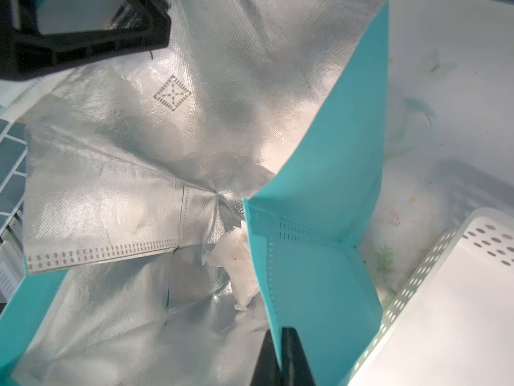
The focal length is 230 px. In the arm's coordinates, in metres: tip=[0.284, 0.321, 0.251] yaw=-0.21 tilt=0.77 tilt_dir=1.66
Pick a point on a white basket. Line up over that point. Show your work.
White basket: pixel (490, 333)
Spot straight below the gripper: (325, 291)
Gap right in the image ≈ 0.181 m
Gap up in the image ≈ -0.037 m
Image right, in the arm's axes = (cos(yaw), sin(yaw)) = (cos(-0.21), sin(-0.21)) = (0.978, -0.208)
Image up, in the arm's axes = (-sin(yaw), cos(yaw)) = (0.208, 0.978)
Move = gap right × image right + gap up × image up = 0.181 × (0.978, -0.208) + (-0.037) × (0.208, 0.978) = (0.169, -0.074) m
Target = tip + move = (0.284, 0.321) + (0.169, -0.074) = (0.453, 0.247) m
Distance to move = √(0.169² + (-0.074)²) = 0.184 m
Lined up already (within 0.02 m)? 0.184 ≥ 0.02, so no
